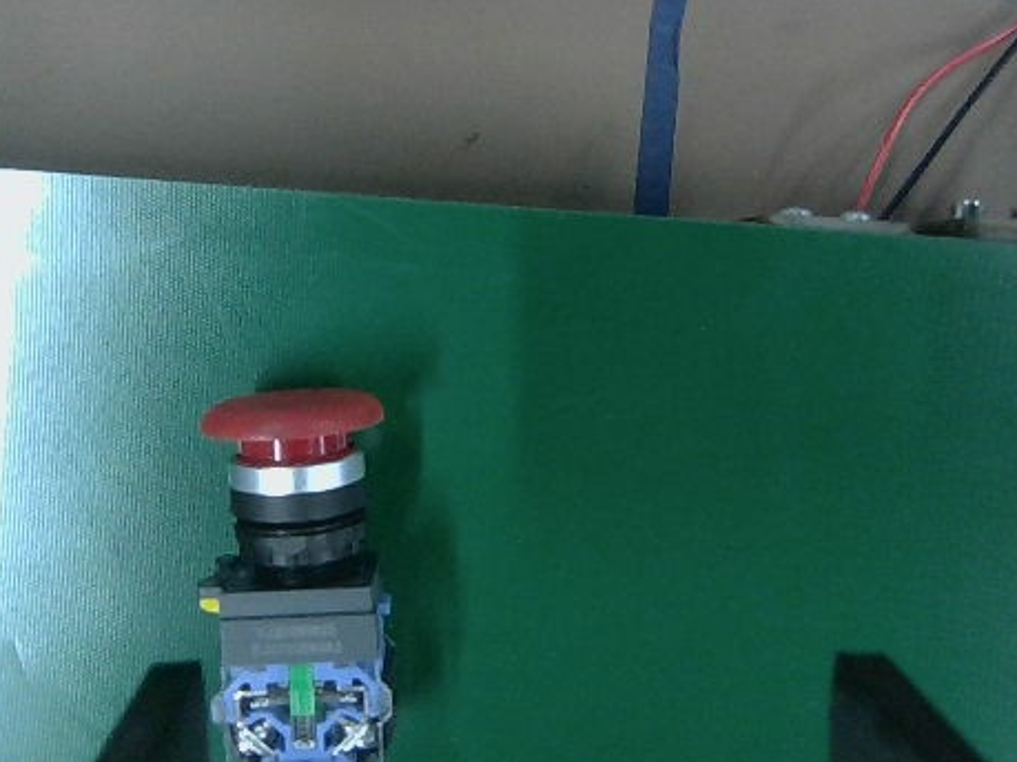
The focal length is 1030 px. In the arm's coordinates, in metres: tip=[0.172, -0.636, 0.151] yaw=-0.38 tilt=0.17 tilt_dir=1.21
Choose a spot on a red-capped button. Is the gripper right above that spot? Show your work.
Red-capped button: at (286, 428)
Going straight down, the gripper lands at: (491, 579)
Gap right in the image ≈ -0.043 m
Gap up in the image ≈ 0.038 m
Image right, in the arm's axes = (cos(yaw), sin(yaw)) = (cos(-0.38), sin(-0.38)) = (0.929, -0.371)
Image up, in the arm's axes = (-sin(yaw), cos(yaw)) = (0.371, 0.929)
Move = gap right × image right + gap up × image up = -0.043 × (0.929, -0.371) + 0.038 × (0.371, 0.929) = (-0.026, 0.051) m
Target = tip + move = (0.172, -0.636) + (-0.026, 0.051) = (0.146, -0.585) m
Length of the move = √((-0.026)² + 0.051²) = 0.057 m
Lined up (within 0.02 m)? 0.057 ≥ 0.02, so no
